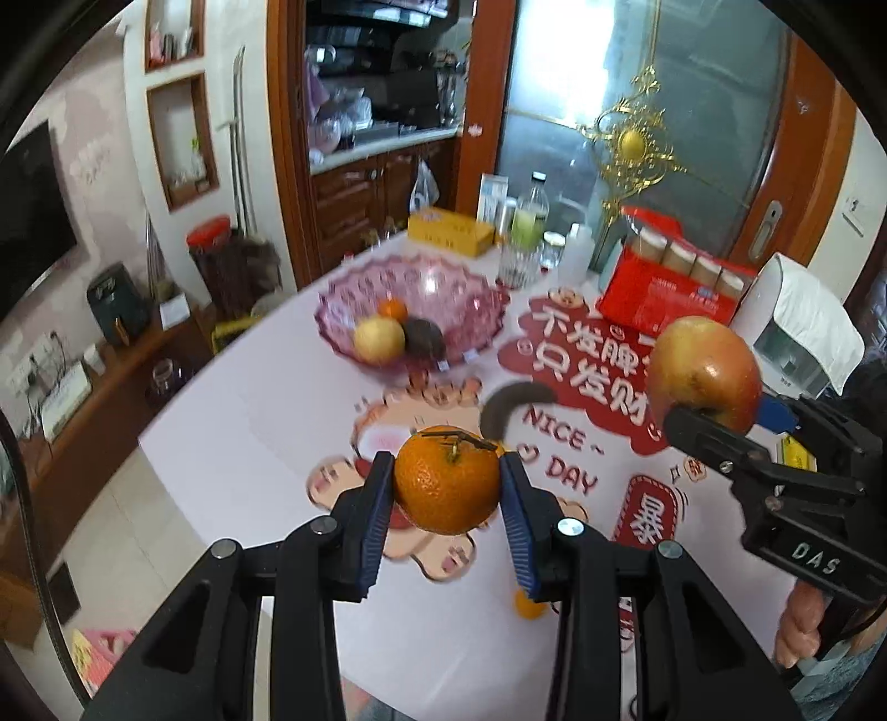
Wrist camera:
> Excluding the object nearer the left edge of the view, which one remains, the yellow fruit seen at (x=380, y=341) or the apple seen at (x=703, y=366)?
the apple
> Would the horizontal pixel coordinate of the centre be larger than that of the apple?
no
> Suppose you skip the apple except when it is farther from the camera than the smaller orange fruit seen at (x=392, y=306). Do you skip the apple?
yes
